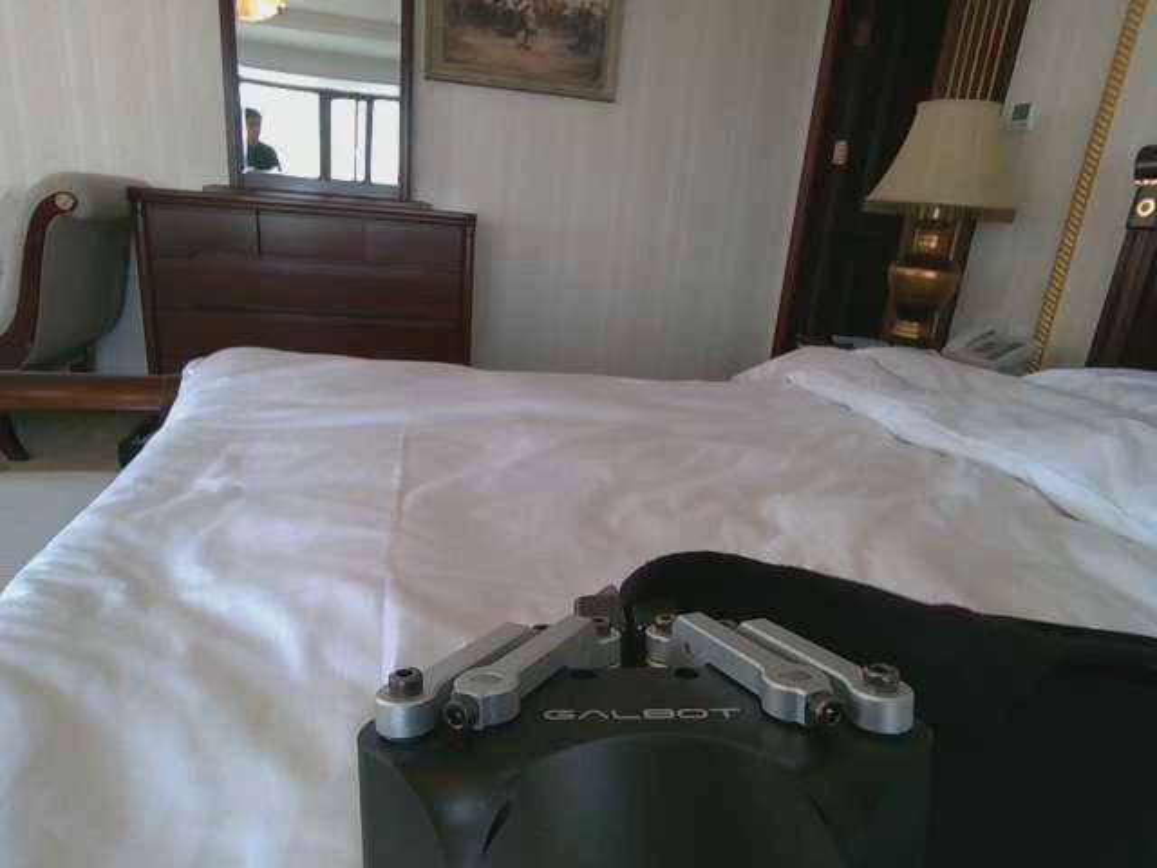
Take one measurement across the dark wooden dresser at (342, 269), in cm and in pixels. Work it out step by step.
Real size ≈ 113.0 cm
Edges: (140, 276), (473, 265)
Size in the image = √((473 - 140)² + (276 - 265)²) = 333 px
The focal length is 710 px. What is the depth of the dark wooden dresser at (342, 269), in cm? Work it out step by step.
Depth = focal length × real size / size in the image = 710 × 113.0 / 333 = 240.9 cm
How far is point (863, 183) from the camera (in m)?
3.191
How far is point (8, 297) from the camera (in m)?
2.122
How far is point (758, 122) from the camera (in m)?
3.225
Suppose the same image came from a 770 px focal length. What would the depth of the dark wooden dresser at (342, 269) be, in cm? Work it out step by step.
Depth = focal length × real size / size in the image = 770 × 113.0 / 333 = 261.3 cm
